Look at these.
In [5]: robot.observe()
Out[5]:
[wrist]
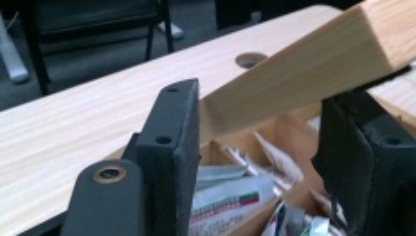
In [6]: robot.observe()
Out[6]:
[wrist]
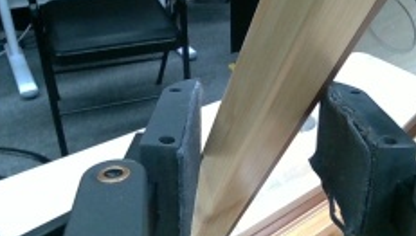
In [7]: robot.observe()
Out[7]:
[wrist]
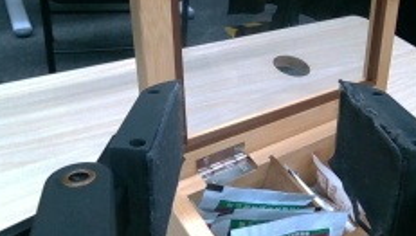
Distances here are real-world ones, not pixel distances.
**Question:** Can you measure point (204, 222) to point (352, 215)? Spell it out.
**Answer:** Twelve centimetres.

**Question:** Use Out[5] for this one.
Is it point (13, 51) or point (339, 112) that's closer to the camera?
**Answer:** Point (339, 112).

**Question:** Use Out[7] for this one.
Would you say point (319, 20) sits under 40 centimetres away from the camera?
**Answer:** Yes.

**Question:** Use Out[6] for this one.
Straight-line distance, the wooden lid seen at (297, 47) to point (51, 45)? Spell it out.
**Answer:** One hundred seventeen centimetres.

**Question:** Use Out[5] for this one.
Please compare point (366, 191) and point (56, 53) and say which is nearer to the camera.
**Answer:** Point (366, 191).

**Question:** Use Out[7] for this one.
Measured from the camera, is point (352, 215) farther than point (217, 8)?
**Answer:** Yes.

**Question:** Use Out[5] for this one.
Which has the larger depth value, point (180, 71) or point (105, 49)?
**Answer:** Point (105, 49).

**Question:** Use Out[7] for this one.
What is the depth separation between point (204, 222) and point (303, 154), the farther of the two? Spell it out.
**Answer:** Seven centimetres.

